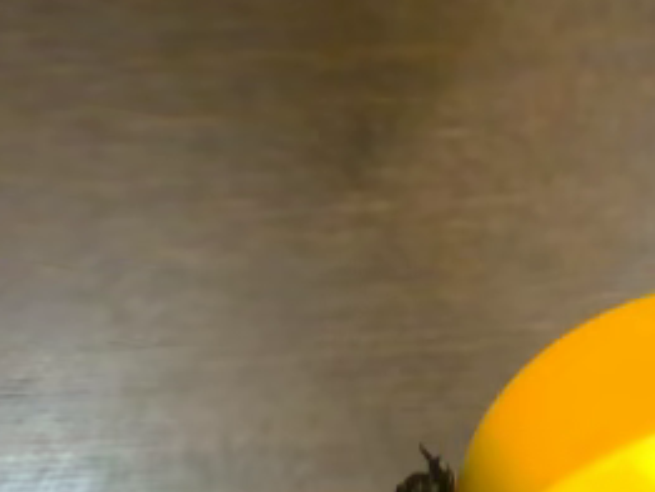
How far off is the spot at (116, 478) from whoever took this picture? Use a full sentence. From the viewpoint of this photo, the spot at (116, 478) is 187 millimeters away.
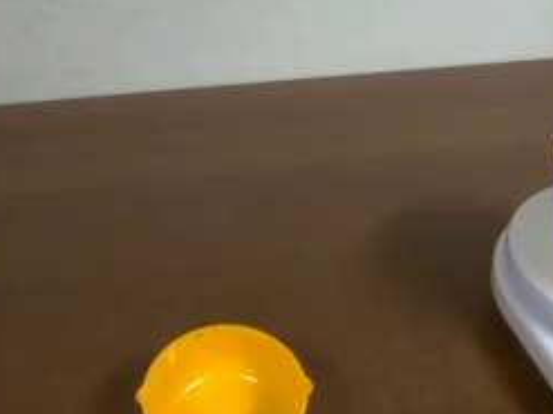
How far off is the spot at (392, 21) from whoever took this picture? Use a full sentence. From the viewpoint of this photo, the spot at (392, 21) is 621 millimeters away.
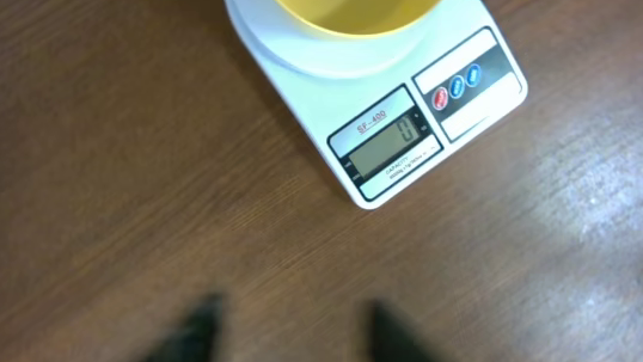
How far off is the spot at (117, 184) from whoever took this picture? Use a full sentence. From the viewpoint of this photo, the spot at (117, 184) is 272 millimeters away.
